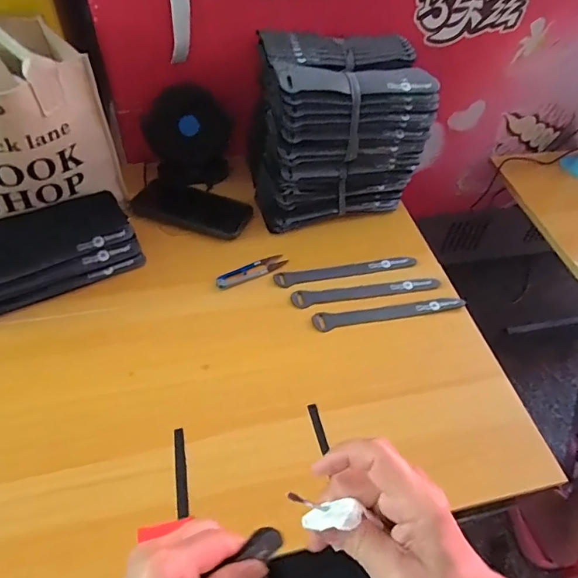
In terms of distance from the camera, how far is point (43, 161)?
0.529 metres

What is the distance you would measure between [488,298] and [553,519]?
518 millimetres

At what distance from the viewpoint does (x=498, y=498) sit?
467 mm

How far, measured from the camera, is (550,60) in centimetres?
78.3

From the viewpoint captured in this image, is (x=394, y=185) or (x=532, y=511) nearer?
(x=394, y=185)

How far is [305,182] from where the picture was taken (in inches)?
24.35

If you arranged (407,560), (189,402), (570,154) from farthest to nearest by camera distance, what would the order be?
(570,154) > (189,402) > (407,560)

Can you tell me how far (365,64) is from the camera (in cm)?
61.2

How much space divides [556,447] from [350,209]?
0.809 metres

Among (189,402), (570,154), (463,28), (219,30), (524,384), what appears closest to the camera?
(189,402)

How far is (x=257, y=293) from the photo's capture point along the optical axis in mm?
576

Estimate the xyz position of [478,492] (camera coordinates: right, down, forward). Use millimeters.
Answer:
(195, 208, 472)

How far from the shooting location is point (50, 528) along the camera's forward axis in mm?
409

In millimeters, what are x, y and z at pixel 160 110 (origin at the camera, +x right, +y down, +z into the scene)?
(-176, -245, 632)

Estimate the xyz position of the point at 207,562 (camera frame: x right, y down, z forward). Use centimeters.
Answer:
(-5.0, 16.8, 28.2)

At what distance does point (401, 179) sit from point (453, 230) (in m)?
0.636

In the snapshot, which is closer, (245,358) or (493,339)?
(245,358)

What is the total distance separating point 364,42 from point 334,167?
170 millimetres

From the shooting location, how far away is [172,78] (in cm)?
66.2

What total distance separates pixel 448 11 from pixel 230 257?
1.586ft

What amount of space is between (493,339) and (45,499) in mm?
1081

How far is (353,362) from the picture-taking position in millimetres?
536

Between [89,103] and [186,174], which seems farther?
[186,174]
